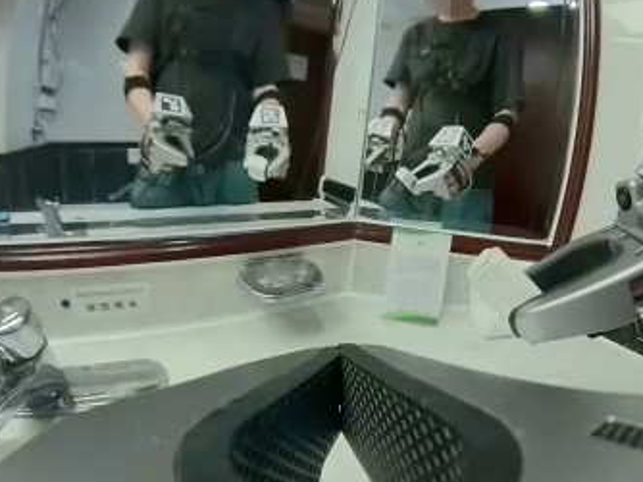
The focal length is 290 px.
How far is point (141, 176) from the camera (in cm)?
82.3
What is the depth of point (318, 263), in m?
0.452
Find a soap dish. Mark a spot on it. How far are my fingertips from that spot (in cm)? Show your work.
Where the fingertips would meet: at (352, 333), depth ≈ 11.0 cm
Soap dish: at (280, 276), depth ≈ 37.4 cm
Forward = object depth - fingertip depth = 37.4 - 11.0 = 26.4 cm
Right of the fingertips ≈ -7.7 cm
Down from the fingertips ≈ 4.8 cm
Distance = √(forward² + right² + down²) = √(26.4² + (-7.7)² + 4.8²) = 27.9 cm
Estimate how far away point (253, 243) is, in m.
0.386
